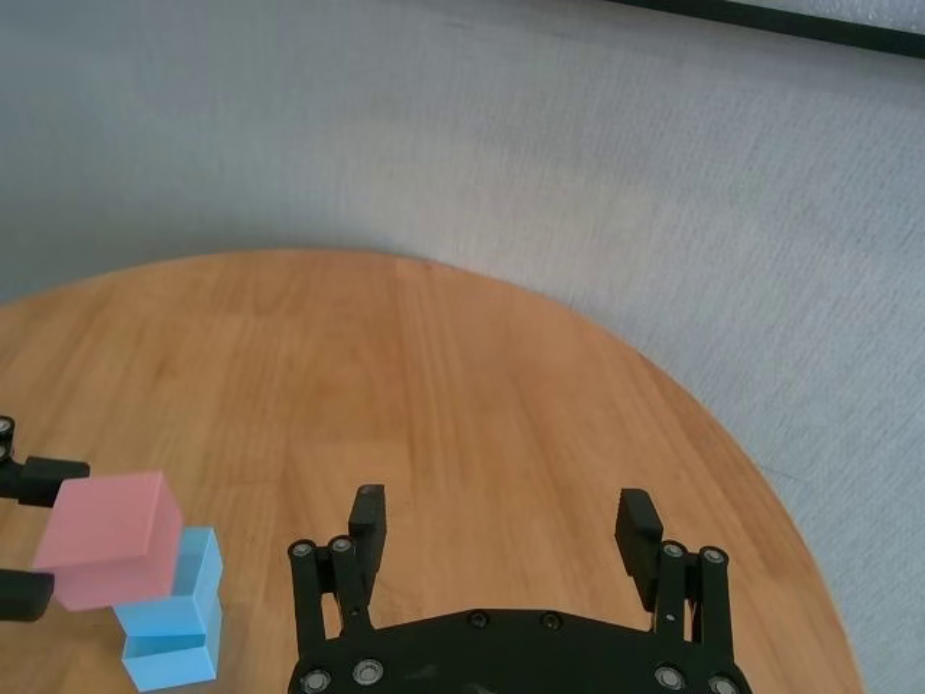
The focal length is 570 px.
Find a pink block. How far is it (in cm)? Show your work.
Pixel: (110, 542)
Edge pixels: (102, 476), (112, 604)
Size in the image = √((112 - 102)² + (604 - 476)²) = 128 px
Actual size ≈ 4.0 cm
Depth = focal length × actual size / size in the image = 570 × 4.0 / 128 = 17.8 cm
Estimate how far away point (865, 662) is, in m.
0.628
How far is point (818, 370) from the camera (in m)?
0.475
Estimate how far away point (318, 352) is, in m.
0.423
